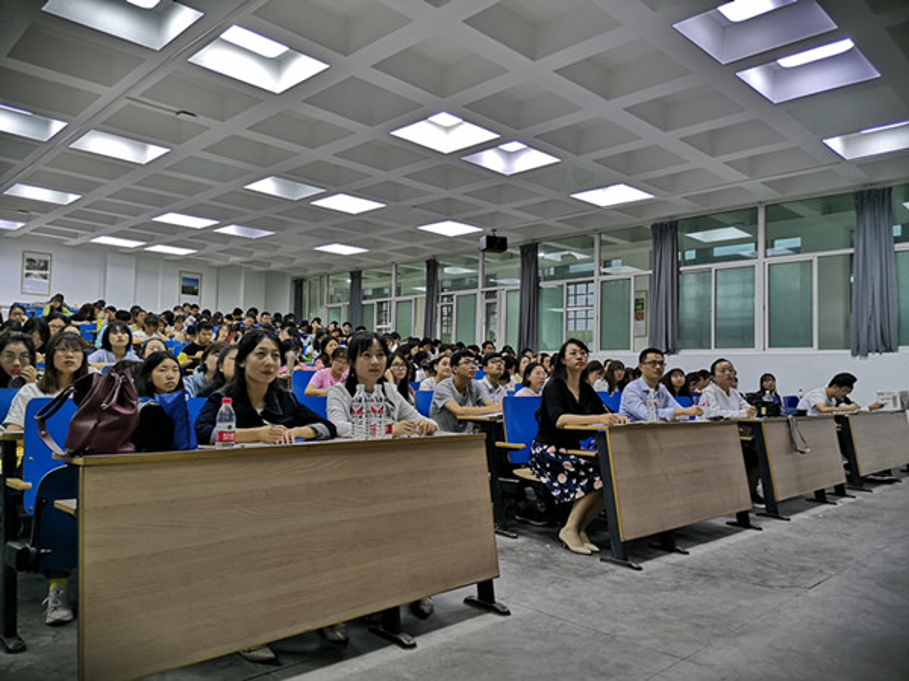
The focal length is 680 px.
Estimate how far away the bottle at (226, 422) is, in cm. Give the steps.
Endpoints: (226, 397), (223, 447)
Real size ≈ 16.7 cm
Size in pixels = √((226 - 223)² + (447 - 397)²) = 50 px
Depth = focal length · real size / size in pixels = 680 · 16.7 / 50 = 227.1 cm
